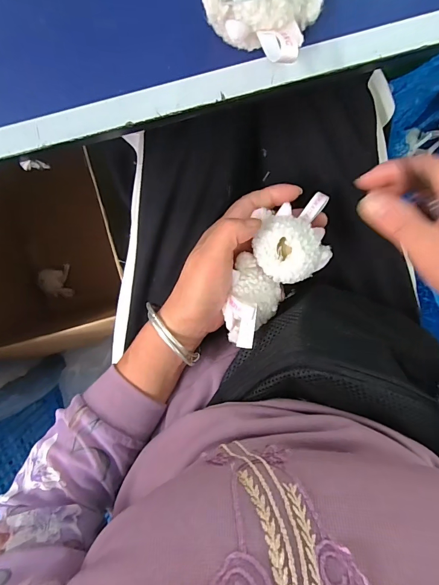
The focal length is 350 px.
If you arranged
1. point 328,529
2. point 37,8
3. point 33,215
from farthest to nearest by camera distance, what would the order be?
1. point 33,215
2. point 37,8
3. point 328,529

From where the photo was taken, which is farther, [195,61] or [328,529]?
[195,61]

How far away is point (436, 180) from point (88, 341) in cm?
50.8

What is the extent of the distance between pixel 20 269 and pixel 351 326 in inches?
25.06

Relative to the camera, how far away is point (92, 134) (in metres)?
0.24

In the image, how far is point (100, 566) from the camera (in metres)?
0.18

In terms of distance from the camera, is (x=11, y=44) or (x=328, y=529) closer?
(x=328, y=529)

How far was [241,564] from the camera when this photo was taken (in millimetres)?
166

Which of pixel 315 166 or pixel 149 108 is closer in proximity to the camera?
pixel 149 108

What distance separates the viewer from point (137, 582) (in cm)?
16.5

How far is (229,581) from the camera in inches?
6.34

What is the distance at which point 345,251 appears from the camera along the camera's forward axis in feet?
1.12

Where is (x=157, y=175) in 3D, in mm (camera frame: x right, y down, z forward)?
(-59, -111, 335)

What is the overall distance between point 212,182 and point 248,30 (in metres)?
0.14

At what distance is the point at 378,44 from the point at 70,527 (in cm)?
41.5

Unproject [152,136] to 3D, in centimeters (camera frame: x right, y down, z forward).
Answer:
(-6.4, -14.9, 33.7)

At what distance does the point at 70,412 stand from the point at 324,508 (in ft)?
0.71

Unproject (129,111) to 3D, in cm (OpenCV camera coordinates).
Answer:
(-6.1, -12.3, 24.0)

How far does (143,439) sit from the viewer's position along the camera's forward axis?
0.32 meters

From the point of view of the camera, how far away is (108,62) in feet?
0.83

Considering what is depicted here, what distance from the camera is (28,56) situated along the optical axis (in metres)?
0.24

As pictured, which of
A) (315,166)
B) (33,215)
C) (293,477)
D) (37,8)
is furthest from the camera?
(33,215)

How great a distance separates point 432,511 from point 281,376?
118mm
